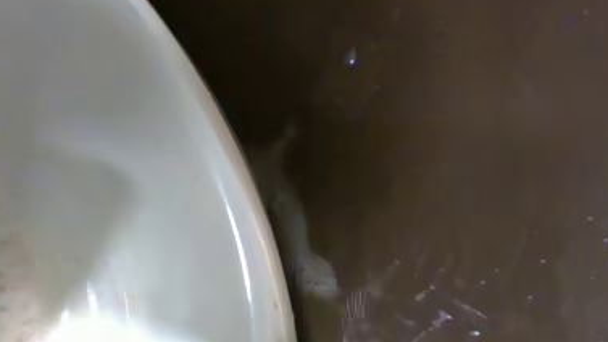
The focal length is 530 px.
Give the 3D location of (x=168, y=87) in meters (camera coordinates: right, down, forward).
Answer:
(-0.022, -0.014, 0.086)

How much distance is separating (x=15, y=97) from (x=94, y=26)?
0.80 inches

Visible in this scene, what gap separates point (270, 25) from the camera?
0.269ft

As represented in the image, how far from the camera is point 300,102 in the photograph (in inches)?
3.33

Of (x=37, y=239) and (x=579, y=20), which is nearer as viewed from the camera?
(x=579, y=20)

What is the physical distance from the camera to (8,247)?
0.100 metres

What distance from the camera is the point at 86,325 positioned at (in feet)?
0.335

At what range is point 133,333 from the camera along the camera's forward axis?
0.101 m

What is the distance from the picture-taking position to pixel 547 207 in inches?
3.21

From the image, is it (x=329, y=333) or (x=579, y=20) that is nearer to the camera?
(x=579, y=20)

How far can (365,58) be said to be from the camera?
8.1cm

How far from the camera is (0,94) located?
9.1 centimetres

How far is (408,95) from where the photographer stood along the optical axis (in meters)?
0.081

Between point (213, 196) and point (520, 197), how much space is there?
5.0 cm

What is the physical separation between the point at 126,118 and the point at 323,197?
0.036 metres

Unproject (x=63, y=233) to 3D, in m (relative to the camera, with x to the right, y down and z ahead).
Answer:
(-0.046, 0.012, 0.097)

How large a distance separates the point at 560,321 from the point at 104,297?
0.082 m

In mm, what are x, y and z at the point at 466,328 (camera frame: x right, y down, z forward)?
(28, 27, 91)

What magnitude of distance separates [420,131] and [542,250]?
28mm

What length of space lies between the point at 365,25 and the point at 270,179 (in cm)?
2.9
